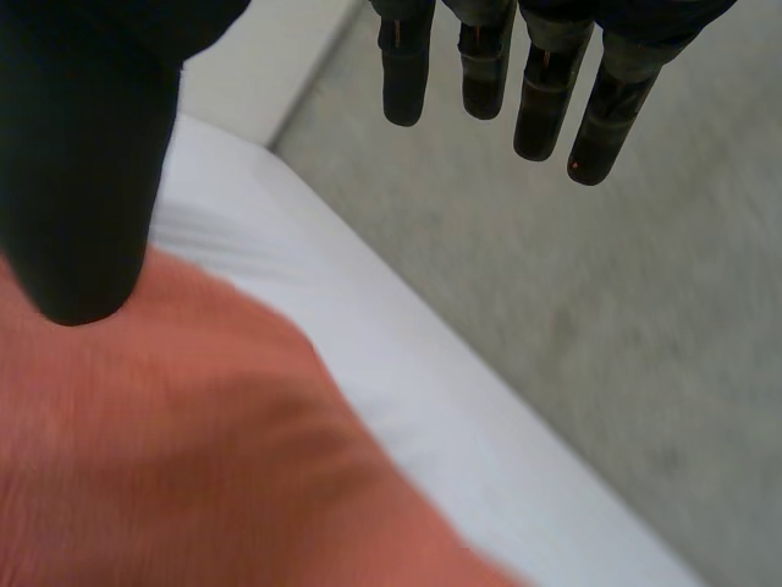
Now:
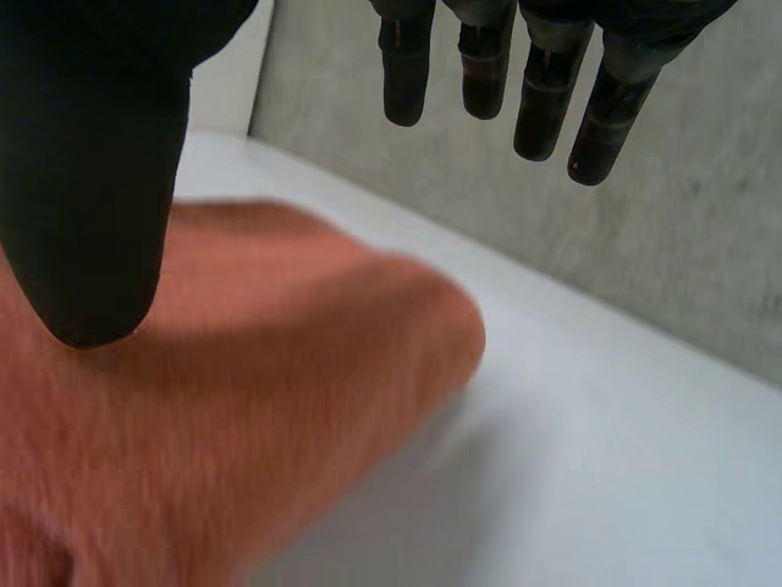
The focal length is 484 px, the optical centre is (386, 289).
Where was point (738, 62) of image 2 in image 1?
[698, 247]
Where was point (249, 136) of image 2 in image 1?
[271, 150]
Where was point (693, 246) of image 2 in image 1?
[621, 386]
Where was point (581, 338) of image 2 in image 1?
[498, 441]
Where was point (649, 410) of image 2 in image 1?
[530, 527]
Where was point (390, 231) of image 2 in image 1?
[366, 287]
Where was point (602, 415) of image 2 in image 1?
[488, 522]
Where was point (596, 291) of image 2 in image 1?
[530, 397]
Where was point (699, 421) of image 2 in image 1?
[570, 548]
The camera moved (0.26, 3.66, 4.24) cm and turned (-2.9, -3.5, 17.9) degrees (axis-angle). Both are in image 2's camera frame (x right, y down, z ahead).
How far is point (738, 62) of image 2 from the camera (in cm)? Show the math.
In image 1: (698, 247)
Lens distortion: small
Corrected for the turn = (698, 247) rotated by (2.9, 3.5, -17.9) degrees = (711, 116)
Shift in y = 116 - 62 = 54 px
Pixels from centre = 116 - 289 = -173 px
Depth = (focal length × move down - pixels from centre × move ahead) / shift = (484 × 3.66 - (-173) × 4.24) / 54 = (1771.44 - (-733.52)) / 54 = 2504.96 / 54 = 46.4 cm
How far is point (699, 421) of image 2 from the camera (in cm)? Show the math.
In image 1: (570, 548)
Lens distortion: small
Corrected for the turn = (570, 548) rotated by (2.9, 3.5, -17.9) degrees = (668, 451)
Shift in x = 668 - 699 = -31 px
Pixels from centre = 668 - 386 = 282 px
Depth = (focal length × move right - pixels from centre × move ahead) / shift = (484 × 0.26 - 282 × 4.24) / (-31) = (125.84 - 1195.68) / (-31) = -1069.84 / (-31) = 34.5 cm
